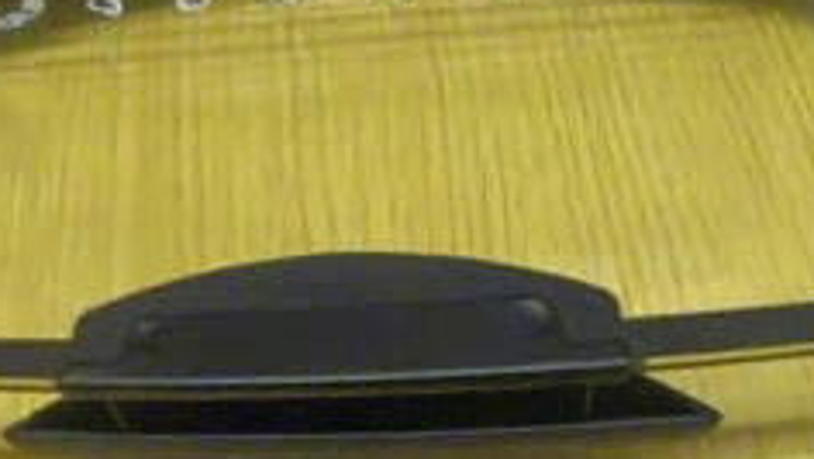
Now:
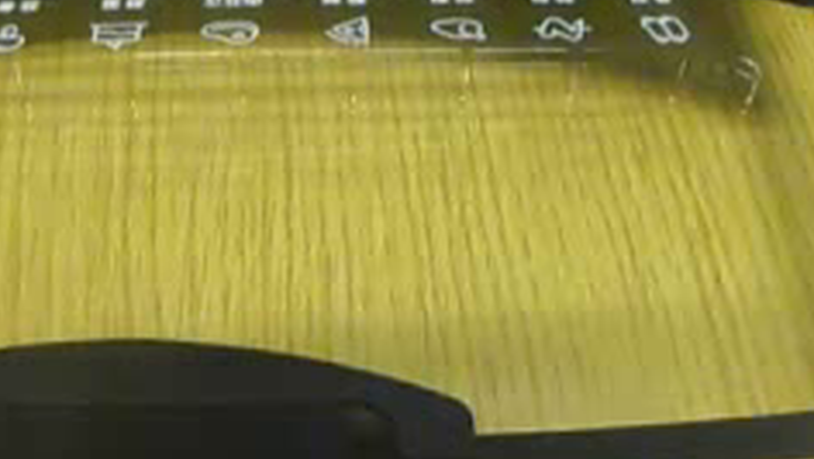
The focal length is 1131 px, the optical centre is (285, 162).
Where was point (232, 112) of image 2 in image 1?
[388, 52]
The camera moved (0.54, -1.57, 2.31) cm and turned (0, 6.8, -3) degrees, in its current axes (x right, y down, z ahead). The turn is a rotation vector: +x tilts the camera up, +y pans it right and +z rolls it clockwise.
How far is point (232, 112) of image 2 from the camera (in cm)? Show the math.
Match in image 1: (388, 52)
Lens distortion: too large to triangulate
Depth ≈ 22.4 cm
